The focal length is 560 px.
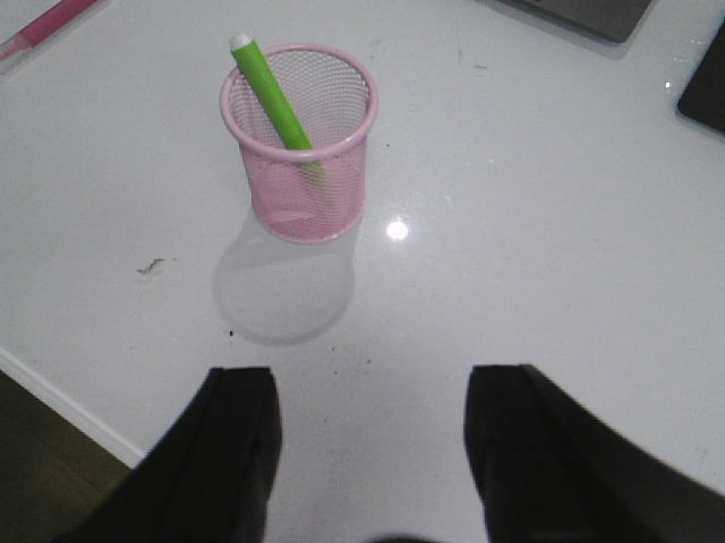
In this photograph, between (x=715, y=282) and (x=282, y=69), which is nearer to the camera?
(x=282, y=69)

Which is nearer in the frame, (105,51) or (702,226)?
(702,226)

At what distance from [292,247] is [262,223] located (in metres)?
0.03

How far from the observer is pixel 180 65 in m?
0.47

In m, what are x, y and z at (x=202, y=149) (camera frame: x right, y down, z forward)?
(-0.118, -0.082, 0.423)

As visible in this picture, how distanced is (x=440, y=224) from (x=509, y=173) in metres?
0.07

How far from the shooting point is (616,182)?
0.42m

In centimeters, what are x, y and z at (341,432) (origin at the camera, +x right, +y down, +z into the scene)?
(-1.0, 10.1, 32.3)

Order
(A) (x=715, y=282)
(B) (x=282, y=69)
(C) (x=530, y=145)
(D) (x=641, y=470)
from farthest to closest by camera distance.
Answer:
1. (C) (x=530, y=145)
2. (A) (x=715, y=282)
3. (B) (x=282, y=69)
4. (D) (x=641, y=470)

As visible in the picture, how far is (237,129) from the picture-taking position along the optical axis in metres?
0.30

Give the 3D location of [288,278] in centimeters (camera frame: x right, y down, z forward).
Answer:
(-4.7, 1.4, 37.1)

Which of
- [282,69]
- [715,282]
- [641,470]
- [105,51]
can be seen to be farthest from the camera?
[105,51]

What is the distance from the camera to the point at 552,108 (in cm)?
45.4

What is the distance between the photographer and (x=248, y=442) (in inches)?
3.46

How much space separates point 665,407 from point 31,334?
38.8 centimetres

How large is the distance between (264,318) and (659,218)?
28.8cm

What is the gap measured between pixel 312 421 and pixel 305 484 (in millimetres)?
34

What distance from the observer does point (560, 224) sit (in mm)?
399

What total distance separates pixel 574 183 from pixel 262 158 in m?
0.24

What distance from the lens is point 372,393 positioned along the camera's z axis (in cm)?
33.5

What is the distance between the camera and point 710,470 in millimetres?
319

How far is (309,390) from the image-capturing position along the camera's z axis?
335mm

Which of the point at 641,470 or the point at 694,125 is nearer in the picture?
the point at 641,470
